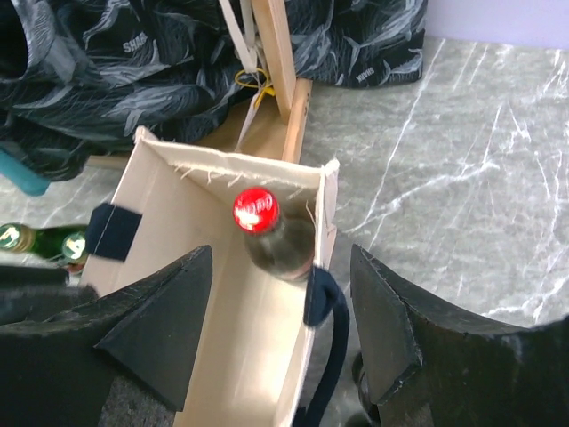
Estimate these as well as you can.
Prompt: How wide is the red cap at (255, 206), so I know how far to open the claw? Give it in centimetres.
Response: 2.5 centimetres

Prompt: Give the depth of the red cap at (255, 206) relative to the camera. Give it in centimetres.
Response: 19.8 centimetres

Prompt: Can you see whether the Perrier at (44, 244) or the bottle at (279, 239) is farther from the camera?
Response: The Perrier

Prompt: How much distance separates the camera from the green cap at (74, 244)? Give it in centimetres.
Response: 30.8 centimetres

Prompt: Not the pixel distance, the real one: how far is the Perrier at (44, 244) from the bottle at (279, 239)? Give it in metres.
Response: 0.265 metres

